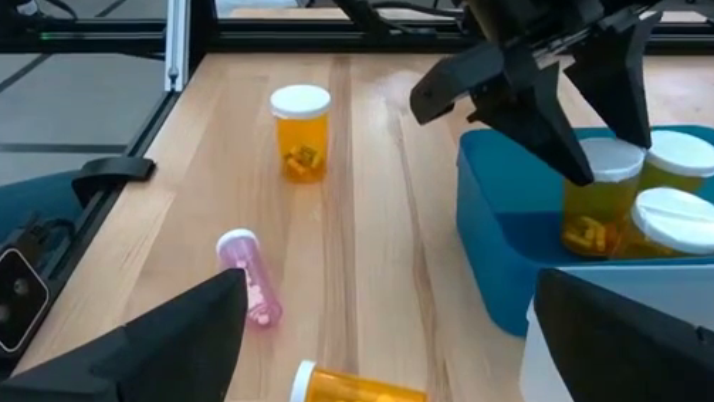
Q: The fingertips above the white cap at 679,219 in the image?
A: No.
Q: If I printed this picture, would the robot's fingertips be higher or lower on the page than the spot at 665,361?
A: In the picture, the robot's fingertips appear higher than the spot at 665,361.
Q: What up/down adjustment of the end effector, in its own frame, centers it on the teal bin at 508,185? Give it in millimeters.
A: Move the gripper 46mm down.
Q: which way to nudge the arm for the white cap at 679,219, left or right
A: Right, no doubt.
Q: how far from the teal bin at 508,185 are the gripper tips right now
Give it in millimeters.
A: Around 248mm to the teal bin at 508,185.
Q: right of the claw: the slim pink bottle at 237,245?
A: no
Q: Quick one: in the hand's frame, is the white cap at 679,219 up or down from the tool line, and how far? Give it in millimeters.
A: It's 33mm down.
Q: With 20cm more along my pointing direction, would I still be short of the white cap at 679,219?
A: no
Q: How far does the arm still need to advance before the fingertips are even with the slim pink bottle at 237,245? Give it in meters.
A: Roughly 0.162m.
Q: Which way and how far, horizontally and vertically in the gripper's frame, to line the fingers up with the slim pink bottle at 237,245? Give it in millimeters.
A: Shift 78mm left and 67mm down.
